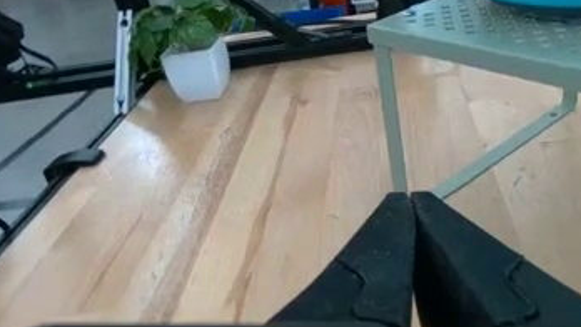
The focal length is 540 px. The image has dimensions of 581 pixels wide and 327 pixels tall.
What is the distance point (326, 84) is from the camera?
0.67 metres

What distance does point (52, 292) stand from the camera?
0.43 meters

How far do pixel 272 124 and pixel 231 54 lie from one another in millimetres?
231

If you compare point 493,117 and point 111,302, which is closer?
point 111,302

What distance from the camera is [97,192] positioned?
557 millimetres

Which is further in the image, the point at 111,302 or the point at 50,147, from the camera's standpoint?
the point at 50,147

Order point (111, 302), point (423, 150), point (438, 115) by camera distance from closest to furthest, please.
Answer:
point (111, 302)
point (423, 150)
point (438, 115)

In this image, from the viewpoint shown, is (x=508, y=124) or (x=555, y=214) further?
(x=508, y=124)

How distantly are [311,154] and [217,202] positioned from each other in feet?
0.33

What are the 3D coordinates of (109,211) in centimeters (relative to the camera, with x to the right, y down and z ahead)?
(-16.3, 4.2, 51.9)

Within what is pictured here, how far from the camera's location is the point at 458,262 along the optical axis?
0.238ft

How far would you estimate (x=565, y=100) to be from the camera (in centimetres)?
49.1

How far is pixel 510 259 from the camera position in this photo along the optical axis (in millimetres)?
72

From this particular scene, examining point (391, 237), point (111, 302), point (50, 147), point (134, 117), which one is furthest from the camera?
point (50, 147)

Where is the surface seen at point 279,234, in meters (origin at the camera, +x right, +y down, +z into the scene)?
(-0.007, 0.054, 0.429)

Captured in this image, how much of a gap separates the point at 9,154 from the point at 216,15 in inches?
104.11

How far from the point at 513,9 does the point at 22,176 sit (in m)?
2.74

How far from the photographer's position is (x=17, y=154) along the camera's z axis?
2.91 metres

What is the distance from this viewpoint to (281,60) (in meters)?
0.78

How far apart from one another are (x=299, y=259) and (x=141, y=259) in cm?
13.1

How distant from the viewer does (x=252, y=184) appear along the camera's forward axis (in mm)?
503

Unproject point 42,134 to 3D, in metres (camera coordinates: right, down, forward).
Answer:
(-1.298, -0.162, 3.013)
